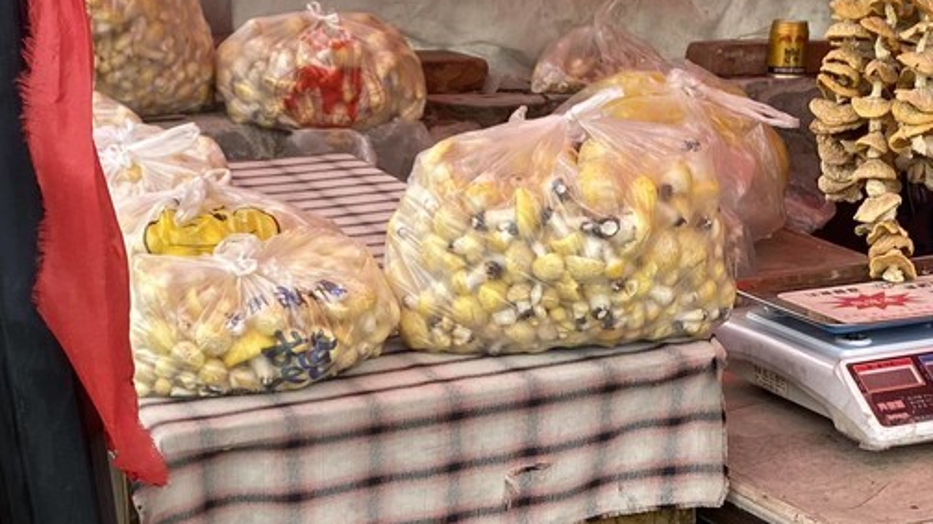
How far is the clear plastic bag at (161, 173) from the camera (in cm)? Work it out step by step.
Opposite edges: (104, 175), (227, 175)
Physical span ≈ 19.4 cm
Span in the image = 227 - 104 = 123 px
Focal length ≈ 1920 px
Depth = focal length · physical span / span in the image = 1920 · 19.4 / 123 = 302.8 cm
